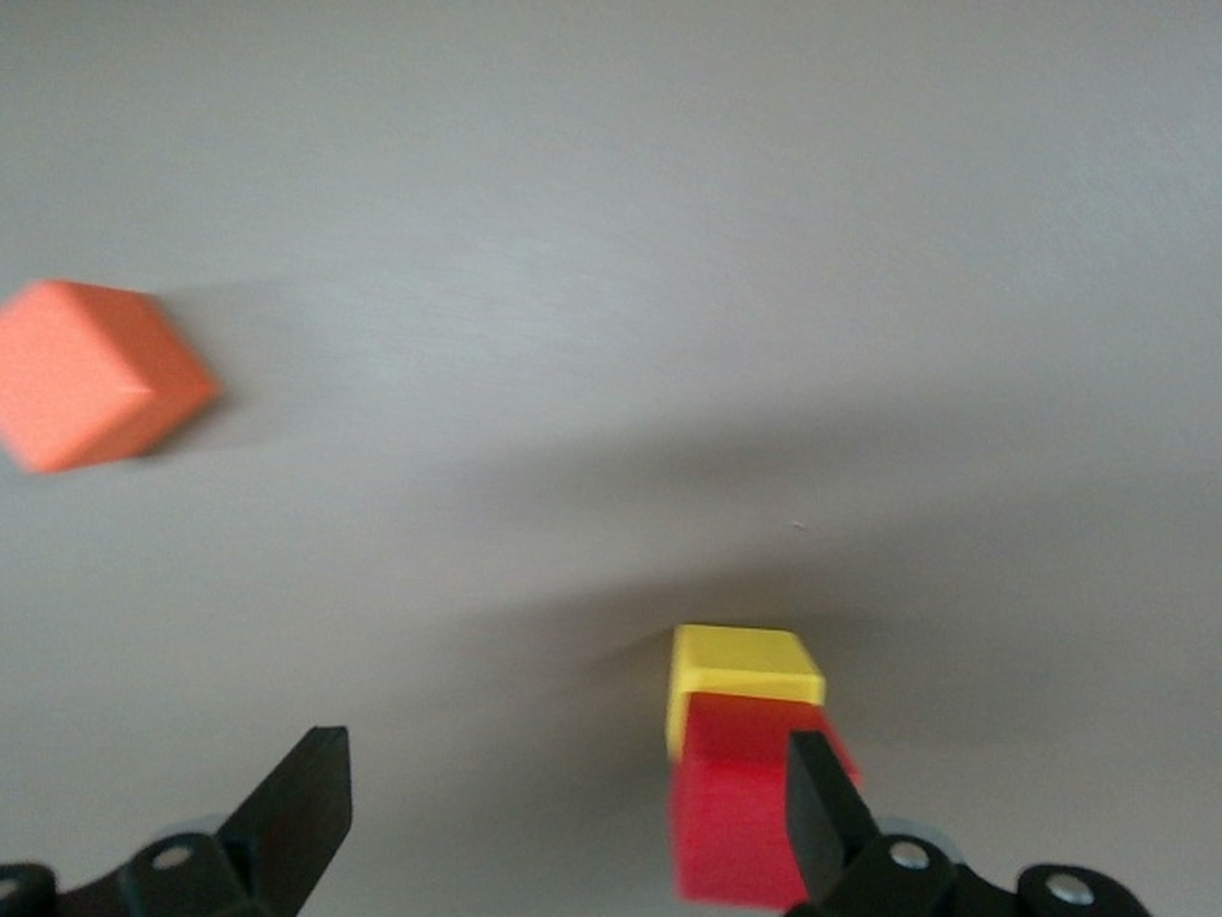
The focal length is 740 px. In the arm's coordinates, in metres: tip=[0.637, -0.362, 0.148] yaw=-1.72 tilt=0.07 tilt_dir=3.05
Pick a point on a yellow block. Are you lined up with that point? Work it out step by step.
Yellow block: at (741, 669)
Spot straight below the gripper: (591, 558)
Offset right in the image: about 0.057 m
Offset up in the image: about -0.033 m
Image right, in the arm's axes = (cos(yaw), sin(yaw)) = (cos(-1.72), sin(-1.72)) = (-0.149, -0.989)
Image up, in the arm's axes = (-sin(yaw), cos(yaw)) = (0.989, -0.149)
Move = offset right * image right + offset up * image up = 0.057 * (-0.149, -0.989) + (-0.033) * (0.989, -0.149) = (-0.041, -0.051) m
New position = tip + move = (0.637, -0.362) + (-0.041, -0.051) = (0.596, -0.413) m
Length of the move = sqrt((-0.041)^2 + (-0.051)^2) = 0.065 m
Lined up (within 0.02 m)? 0.065 >= 0.02, so no
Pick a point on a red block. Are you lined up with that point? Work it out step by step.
Red block: at (749, 812)
Spot straight below the gripper: (591, 558)
Offset right in the image: about 0.049 m
Offset up in the image: about -0.051 m
Image right, in the arm's axes = (cos(yaw), sin(yaw)) = (cos(-1.72), sin(-1.72)) = (-0.149, -0.989)
Image up, in the arm's axes = (-sin(yaw), cos(yaw)) = (0.989, -0.149)
Move = offset right * image right + offset up * image up = 0.049 * (-0.149, -0.989) + (-0.051) * (0.989, -0.149) = (-0.058, -0.041) m
New position = tip + move = (0.637, -0.362) + (-0.058, -0.041) = (0.579, -0.403) m
Length of the move = sqrt((-0.058)^2 + (-0.041)^2) = 0.071 m
Lined up (within 0.02 m)? 0.071 >= 0.02, so no
